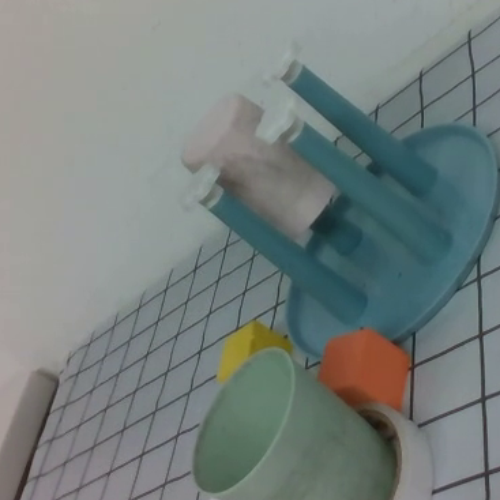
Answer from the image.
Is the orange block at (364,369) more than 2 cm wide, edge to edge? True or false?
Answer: True.
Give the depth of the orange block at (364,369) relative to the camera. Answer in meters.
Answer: 0.405 m.
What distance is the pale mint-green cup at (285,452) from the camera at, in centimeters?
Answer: 33.9 cm.
